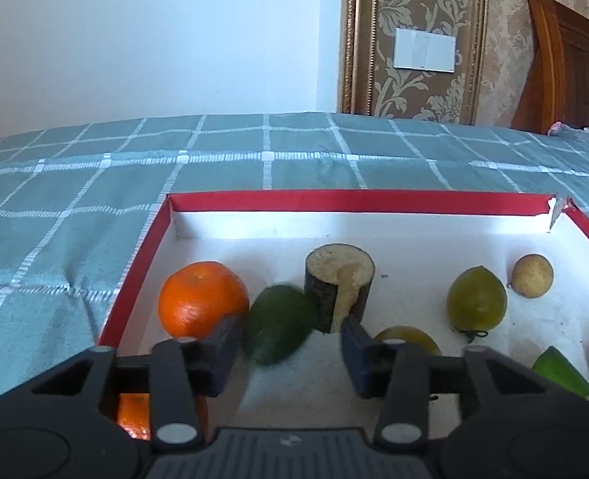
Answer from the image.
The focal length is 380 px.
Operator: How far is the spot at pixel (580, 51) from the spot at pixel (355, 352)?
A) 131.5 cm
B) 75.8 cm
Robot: A
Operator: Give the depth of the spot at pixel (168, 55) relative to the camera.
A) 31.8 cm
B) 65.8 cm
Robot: B
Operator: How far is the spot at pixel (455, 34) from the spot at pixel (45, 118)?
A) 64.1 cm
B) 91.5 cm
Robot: B
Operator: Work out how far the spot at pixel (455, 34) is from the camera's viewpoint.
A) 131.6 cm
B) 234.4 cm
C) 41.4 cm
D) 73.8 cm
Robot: D
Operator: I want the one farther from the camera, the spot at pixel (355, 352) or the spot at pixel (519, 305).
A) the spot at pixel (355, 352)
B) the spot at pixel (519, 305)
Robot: B
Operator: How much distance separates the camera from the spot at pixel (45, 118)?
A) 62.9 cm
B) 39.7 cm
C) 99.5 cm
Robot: A
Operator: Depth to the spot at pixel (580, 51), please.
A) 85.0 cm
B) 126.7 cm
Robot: A
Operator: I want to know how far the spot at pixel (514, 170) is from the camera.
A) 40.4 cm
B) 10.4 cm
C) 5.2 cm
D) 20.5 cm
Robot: A
